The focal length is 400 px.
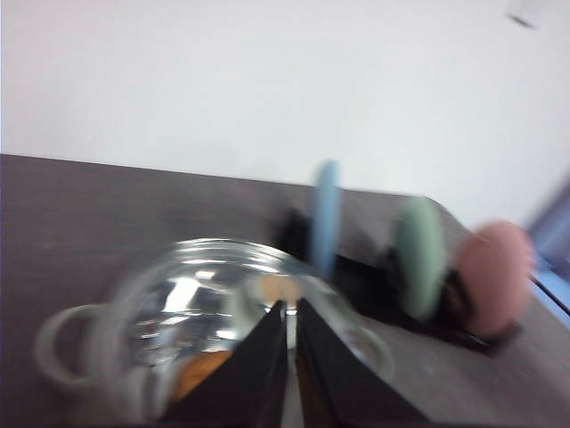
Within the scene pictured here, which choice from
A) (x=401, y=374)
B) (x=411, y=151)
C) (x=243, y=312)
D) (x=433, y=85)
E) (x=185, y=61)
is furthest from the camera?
(x=411, y=151)

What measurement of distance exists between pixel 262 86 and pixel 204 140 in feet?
0.484

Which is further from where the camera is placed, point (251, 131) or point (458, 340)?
point (251, 131)

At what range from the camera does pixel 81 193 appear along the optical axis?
62.6cm

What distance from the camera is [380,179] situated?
3.539 feet

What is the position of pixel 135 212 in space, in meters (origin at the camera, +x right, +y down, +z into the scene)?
(-0.252, -0.001, 0.636)

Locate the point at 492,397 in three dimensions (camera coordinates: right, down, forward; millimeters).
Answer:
(301, 283, 625)

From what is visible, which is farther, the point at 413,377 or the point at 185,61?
the point at 185,61

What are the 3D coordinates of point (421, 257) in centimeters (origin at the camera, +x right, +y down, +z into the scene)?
(17.8, 6.2, 57.5)

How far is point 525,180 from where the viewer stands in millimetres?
1438

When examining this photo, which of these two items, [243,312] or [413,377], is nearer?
[243,312]

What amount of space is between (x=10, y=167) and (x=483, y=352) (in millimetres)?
817

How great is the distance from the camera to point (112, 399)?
0.897ft

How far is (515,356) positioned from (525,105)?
727 millimetres

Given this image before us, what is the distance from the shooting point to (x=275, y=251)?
1.475 feet

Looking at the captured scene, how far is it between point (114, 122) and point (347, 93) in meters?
0.450

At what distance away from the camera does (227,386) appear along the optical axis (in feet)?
0.222

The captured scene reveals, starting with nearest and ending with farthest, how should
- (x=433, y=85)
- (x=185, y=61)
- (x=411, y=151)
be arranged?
(x=185, y=61) → (x=433, y=85) → (x=411, y=151)

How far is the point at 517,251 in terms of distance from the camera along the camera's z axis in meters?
0.614

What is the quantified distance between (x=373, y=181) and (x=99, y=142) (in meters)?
0.661

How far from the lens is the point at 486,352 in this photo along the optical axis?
2.295ft

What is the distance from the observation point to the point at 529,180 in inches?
57.17

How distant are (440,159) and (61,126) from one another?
913 millimetres
